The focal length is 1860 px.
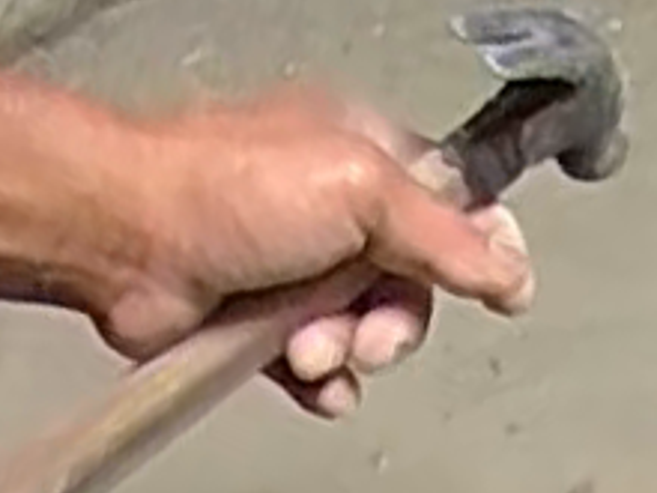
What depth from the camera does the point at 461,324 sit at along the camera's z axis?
0.961 meters

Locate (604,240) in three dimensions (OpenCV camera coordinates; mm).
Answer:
(150, -3, 1022)

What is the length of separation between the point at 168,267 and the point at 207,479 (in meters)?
0.365

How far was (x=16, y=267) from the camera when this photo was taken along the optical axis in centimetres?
53.5

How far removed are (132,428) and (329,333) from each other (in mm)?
66

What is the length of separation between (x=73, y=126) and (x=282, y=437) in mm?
424

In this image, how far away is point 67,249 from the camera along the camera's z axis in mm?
531

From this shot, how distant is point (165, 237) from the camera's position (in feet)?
1.725

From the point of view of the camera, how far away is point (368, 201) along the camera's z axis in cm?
53.1

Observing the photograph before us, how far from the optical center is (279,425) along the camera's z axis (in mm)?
924

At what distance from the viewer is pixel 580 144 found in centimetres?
59.8

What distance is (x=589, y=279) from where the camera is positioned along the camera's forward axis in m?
1.004

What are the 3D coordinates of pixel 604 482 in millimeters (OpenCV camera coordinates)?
(132, 113, 893)

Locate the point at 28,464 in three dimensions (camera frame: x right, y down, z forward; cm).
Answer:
(-9.0, 6.5, 55.2)

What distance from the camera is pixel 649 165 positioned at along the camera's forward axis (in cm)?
107.8
